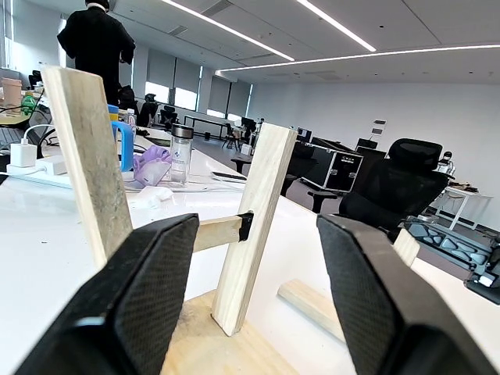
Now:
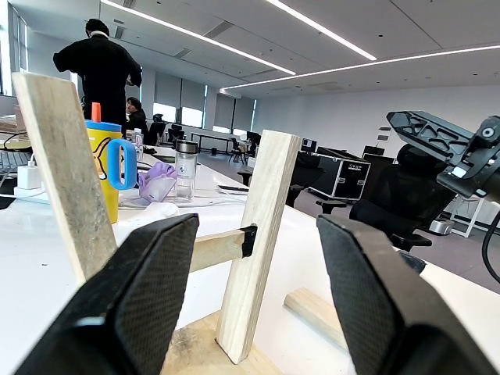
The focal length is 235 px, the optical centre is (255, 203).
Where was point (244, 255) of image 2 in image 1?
[240, 239]
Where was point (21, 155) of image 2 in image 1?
[10, 131]
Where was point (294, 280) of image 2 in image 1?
[283, 265]
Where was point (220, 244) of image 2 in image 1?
[220, 228]
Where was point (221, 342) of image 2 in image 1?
[216, 317]
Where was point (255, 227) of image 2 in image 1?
[251, 214]
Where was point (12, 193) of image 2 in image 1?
[4, 170]
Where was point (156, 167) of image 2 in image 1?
[151, 151]
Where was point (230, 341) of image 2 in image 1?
[225, 316]
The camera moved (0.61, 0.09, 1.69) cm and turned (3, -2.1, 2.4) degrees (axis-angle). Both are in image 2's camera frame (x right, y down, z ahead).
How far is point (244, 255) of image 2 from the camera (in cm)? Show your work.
Same point in image 1: (240, 239)
Lens distortion: small
With the camera's turn undone = (240, 239) rotated by (-3, 2.1, -2.4) degrees = (250, 252)
Shift in x = 250 − 244 = 6 px, too small to triangulate
Depth by eye ≈ 21.6 cm
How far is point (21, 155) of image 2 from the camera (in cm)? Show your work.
Same point in image 1: (10, 131)
Lens distortion: small
With the camera's turn undone = (10, 131) rotated by (-3, 2.1, -2.4) degrees = (28, 156)
Shift in x = 28 − 21 = 7 px, too small to triangulate
Depth by eye ≈ 94.5 cm
